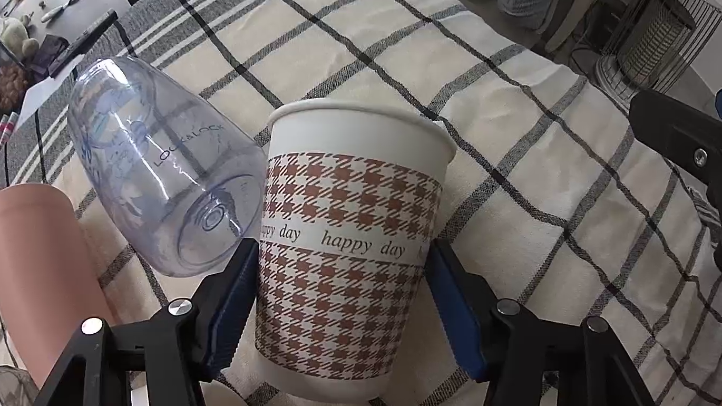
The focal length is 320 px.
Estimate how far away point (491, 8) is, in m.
0.53
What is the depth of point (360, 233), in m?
0.09
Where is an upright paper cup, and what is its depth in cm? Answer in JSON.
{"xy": [347, 252], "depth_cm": 8.8}
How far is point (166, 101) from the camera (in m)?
0.12
